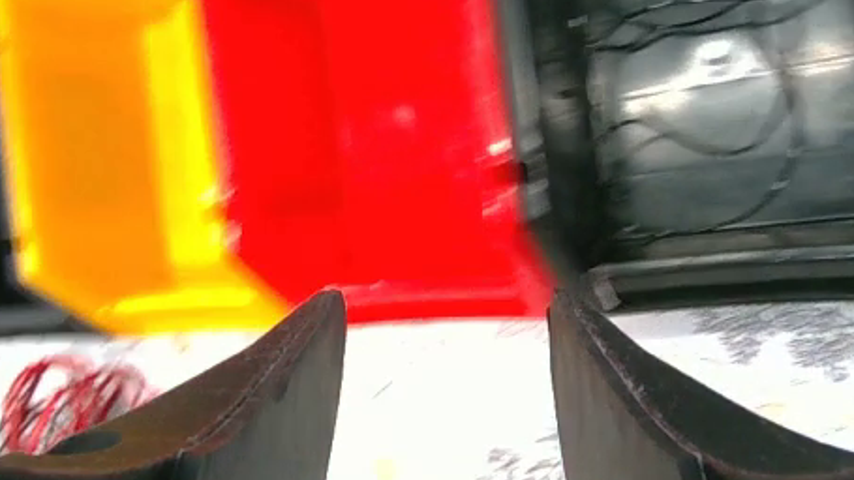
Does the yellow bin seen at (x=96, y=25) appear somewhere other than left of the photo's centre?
no
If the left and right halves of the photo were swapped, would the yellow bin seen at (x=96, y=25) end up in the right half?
yes
